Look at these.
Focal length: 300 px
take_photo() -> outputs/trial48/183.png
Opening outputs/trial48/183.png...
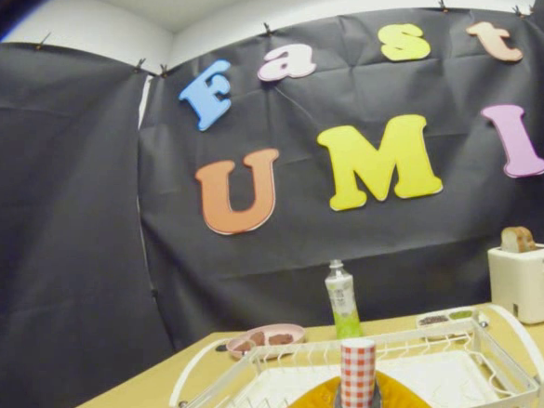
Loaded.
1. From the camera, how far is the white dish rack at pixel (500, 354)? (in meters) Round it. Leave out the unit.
0.24
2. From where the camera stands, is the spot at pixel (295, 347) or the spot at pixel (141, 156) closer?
spot at pixel (295, 347)
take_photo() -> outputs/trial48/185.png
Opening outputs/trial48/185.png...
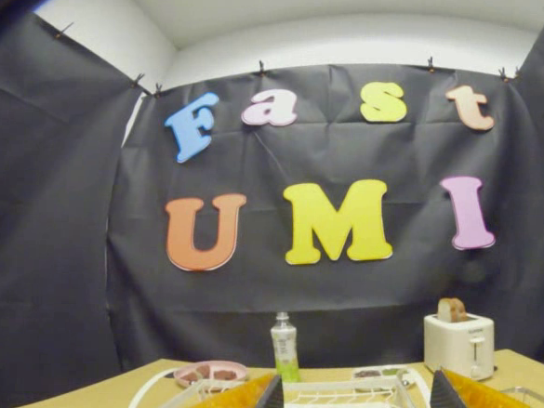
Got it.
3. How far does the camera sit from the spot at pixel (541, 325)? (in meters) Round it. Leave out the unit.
0.63
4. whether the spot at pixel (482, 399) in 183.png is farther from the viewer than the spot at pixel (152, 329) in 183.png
no
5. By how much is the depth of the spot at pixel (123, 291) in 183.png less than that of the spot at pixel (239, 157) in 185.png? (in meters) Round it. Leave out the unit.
0.19
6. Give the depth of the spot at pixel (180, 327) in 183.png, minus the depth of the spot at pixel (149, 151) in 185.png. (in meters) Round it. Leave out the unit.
-0.20
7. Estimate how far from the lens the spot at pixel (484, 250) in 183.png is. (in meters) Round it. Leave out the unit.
0.72
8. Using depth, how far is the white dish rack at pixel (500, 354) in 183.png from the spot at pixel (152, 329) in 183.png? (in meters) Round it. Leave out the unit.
1.17
